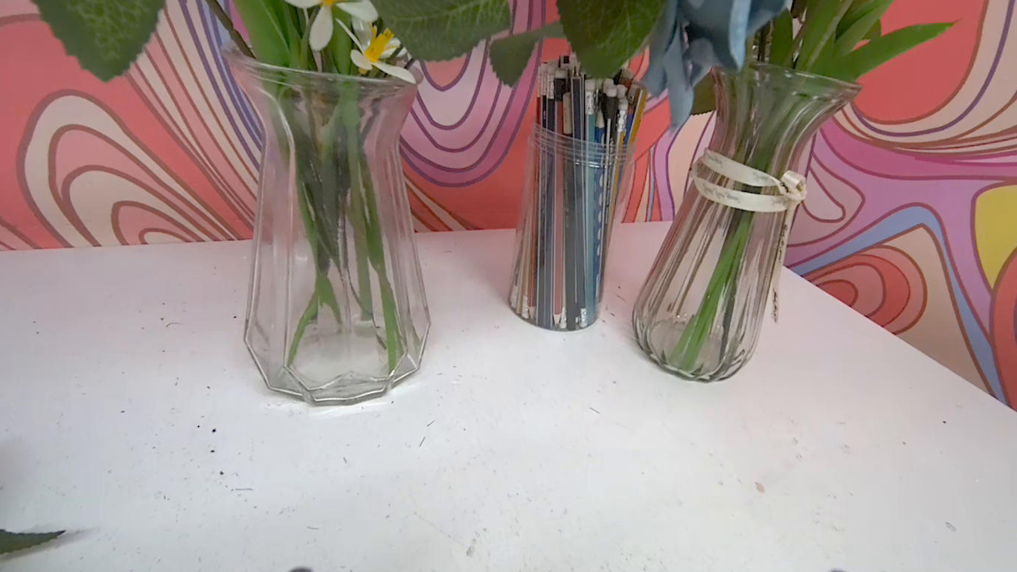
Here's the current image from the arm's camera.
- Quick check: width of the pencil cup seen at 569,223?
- 7.4 centimeters
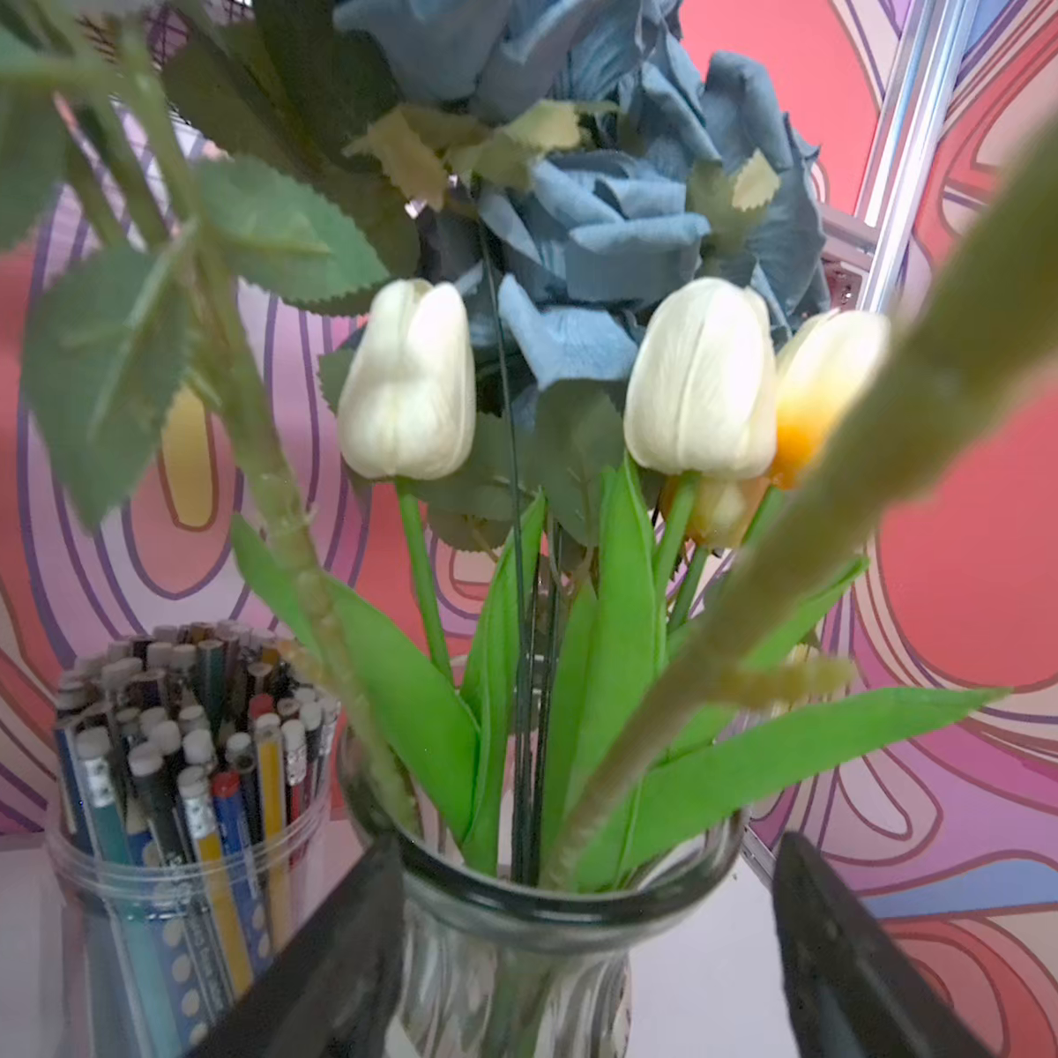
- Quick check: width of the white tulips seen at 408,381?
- 3.0 centimeters
